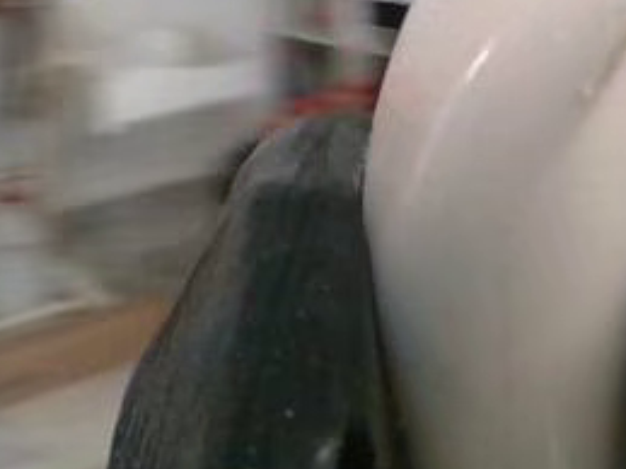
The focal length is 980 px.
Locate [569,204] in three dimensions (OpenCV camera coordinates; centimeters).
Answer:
(1.6, -0.2, 6.2)

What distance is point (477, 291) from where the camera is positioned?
65 millimetres

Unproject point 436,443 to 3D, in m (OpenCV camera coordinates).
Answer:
(0.009, 0.015, 0.073)

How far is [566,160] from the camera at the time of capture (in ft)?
0.200

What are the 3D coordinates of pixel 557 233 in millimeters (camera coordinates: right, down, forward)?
(16, 0, 62)

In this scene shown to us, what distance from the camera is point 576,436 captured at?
7.1 cm

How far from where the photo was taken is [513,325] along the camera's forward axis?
6.6 cm

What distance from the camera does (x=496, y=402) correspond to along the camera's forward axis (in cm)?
6.9

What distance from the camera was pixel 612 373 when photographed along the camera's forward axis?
6.9cm

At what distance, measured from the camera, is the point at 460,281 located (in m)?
0.066

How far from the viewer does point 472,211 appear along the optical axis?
0.207ft

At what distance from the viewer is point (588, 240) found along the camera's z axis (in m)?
0.063
